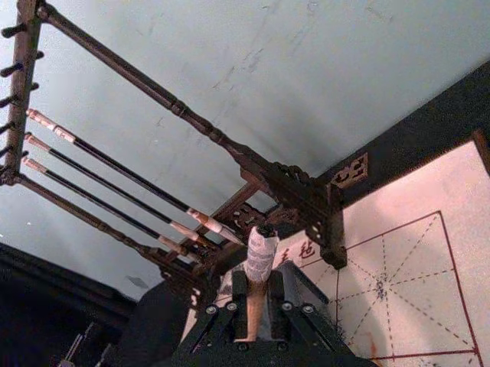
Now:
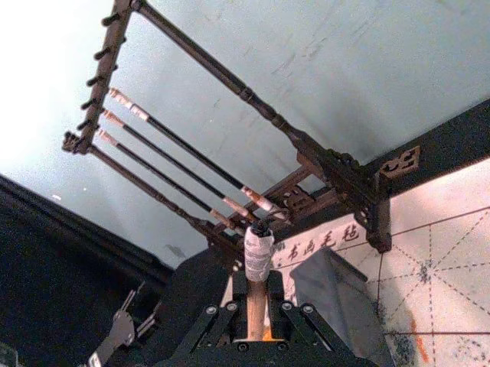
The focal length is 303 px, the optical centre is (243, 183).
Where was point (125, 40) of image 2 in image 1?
[40, 55]
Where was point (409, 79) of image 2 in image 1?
[350, 87]
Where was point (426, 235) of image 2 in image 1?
[380, 246]
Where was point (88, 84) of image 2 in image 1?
[1, 105]
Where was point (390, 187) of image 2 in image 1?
[342, 198]
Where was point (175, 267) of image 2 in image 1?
[138, 299]
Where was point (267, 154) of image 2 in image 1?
[219, 172]
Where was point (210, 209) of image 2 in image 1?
[157, 236]
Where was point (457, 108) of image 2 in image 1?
[399, 113]
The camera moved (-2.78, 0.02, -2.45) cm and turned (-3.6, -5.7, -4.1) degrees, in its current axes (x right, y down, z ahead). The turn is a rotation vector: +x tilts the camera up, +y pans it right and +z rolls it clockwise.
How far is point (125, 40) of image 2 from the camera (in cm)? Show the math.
Match in image 1: (40, 55)
Lens distortion: small
With the camera's turn undone = (40, 55) rotated by (3.6, 5.7, 4.1) degrees = (86, 27)
Disparity in x = 86 - 125 = -39 px
Pixels from centre = 86 - 243 = -157 px
Depth = (focal length · move right - pixels from centre · move ahead) / disparity = (303 · (-2.78) - (-157) · (-2.45)) / (-39) = (-842.34 - 384.65) / (-39) = -1226.99 / (-39) = 31.5 cm
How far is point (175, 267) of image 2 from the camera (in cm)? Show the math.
Match in image 1: (138, 299)
Lens distortion: small
With the camera's turn undone = (138, 299) rotated by (3.6, 5.7, 4.1) degrees = (166, 268)
Disparity in x = 166 - 175 = -9 px, too small to triangulate
Depth ≈ 106.1 cm
